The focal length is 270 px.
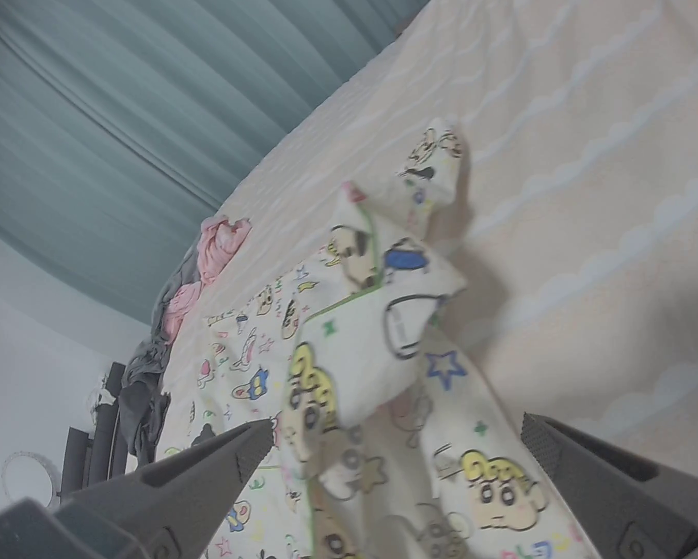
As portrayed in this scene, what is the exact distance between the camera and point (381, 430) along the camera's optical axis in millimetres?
140

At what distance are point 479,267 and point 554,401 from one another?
9.9 centimetres

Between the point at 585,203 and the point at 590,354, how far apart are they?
9.9 centimetres

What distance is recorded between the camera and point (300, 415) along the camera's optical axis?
0.343ft

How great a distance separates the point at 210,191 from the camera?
1526 mm

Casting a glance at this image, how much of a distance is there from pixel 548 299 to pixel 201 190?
1.799m

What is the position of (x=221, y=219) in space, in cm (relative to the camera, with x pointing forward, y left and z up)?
(67.2, 33.5, 15.6)

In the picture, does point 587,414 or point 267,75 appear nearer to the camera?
point 587,414

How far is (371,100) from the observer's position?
46.5cm

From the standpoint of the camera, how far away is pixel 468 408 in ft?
0.418

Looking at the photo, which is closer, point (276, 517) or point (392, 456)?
point (392, 456)

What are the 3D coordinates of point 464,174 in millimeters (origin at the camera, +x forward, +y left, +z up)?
(221, -104, 98)

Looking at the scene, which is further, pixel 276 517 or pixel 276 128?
pixel 276 128

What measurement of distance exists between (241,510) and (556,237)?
0.368 meters

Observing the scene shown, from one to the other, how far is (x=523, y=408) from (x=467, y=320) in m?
0.066

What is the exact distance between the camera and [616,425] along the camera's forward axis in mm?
75

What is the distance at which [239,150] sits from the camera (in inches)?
54.24

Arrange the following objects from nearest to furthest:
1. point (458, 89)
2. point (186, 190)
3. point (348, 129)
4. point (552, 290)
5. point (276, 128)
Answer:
point (552, 290)
point (458, 89)
point (348, 129)
point (276, 128)
point (186, 190)

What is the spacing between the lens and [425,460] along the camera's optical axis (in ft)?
0.418

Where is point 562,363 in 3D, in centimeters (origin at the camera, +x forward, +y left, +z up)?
(10.8, -11.1, -4.4)

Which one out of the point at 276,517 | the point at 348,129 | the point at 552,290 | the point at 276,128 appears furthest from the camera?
the point at 276,128

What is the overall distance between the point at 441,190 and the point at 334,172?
290 millimetres

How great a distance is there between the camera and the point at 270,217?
1.897 ft
